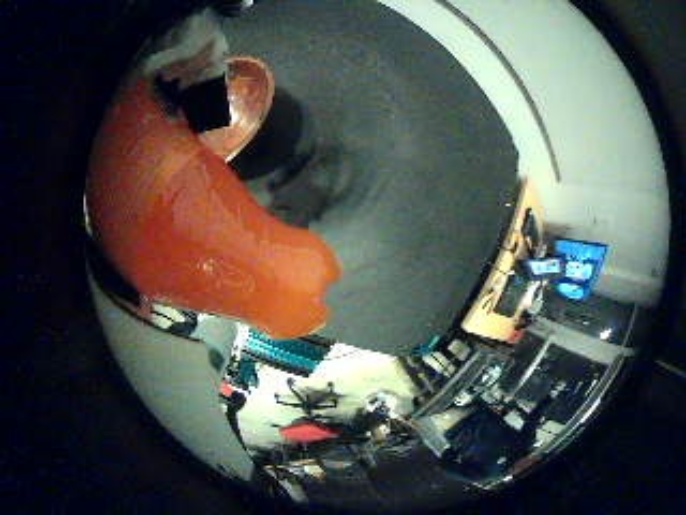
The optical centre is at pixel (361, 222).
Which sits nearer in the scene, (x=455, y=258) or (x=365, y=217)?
(x=365, y=217)

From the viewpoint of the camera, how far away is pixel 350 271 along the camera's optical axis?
295 mm

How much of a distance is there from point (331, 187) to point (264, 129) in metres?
0.165

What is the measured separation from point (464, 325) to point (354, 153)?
662 millimetres

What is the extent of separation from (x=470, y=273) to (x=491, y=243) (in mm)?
132

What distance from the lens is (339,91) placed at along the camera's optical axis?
0.280 metres

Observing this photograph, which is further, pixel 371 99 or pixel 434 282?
pixel 434 282

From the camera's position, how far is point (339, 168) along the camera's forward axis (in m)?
0.285

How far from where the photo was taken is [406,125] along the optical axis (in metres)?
0.333

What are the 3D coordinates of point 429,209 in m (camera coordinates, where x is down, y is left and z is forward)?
(-0.013, -0.130, 0.354)

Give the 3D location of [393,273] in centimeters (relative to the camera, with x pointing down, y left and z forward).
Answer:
(12.2, -4.5, 32.6)

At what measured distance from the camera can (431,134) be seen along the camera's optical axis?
35.8cm

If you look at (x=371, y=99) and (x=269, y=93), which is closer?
(x=269, y=93)

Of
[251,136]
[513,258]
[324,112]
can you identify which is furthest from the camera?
[513,258]

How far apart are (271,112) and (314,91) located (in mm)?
95

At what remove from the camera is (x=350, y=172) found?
293mm

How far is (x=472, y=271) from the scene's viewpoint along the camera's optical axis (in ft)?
1.359

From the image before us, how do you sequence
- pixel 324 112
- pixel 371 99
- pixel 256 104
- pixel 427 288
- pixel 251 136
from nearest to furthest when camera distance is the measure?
pixel 251 136, pixel 256 104, pixel 324 112, pixel 371 99, pixel 427 288

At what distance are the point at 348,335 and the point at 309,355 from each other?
19.2 centimetres

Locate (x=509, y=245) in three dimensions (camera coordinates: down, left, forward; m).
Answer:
(0.120, -0.536, 0.507)

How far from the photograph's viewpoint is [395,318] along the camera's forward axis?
0.331 metres

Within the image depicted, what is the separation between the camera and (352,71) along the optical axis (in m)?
0.287

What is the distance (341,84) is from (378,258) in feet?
1.214
